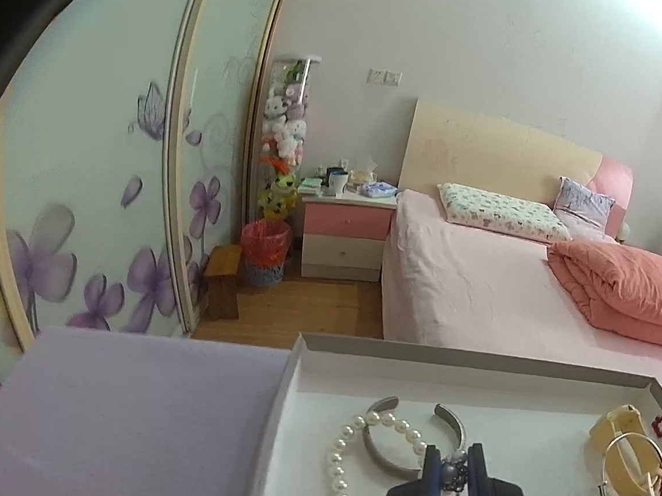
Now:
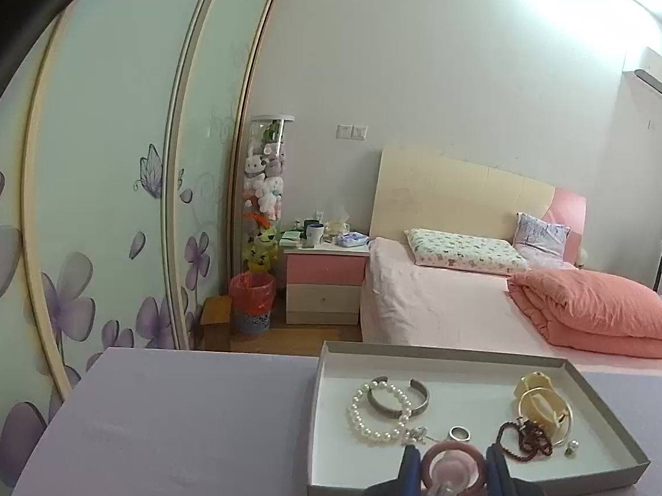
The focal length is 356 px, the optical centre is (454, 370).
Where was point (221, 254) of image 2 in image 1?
[234, 200]
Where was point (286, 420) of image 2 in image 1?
[227, 471]
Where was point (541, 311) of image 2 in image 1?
[583, 287]
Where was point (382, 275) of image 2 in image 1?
[408, 230]
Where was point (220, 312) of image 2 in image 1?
[227, 263]
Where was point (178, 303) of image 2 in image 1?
[179, 253]
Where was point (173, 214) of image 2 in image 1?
[177, 158]
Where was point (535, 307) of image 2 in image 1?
[577, 281]
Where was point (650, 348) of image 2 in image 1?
out of view
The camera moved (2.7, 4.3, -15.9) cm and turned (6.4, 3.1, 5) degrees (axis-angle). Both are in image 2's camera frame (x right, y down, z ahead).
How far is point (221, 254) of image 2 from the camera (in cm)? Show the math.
Match in image 1: (234, 200)
Lens distortion: too large to triangulate
Depth ≈ 166.1 cm
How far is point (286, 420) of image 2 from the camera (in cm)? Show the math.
Match in image 1: (227, 471)
Lens distortion: too large to triangulate
Depth ≈ 31.8 cm
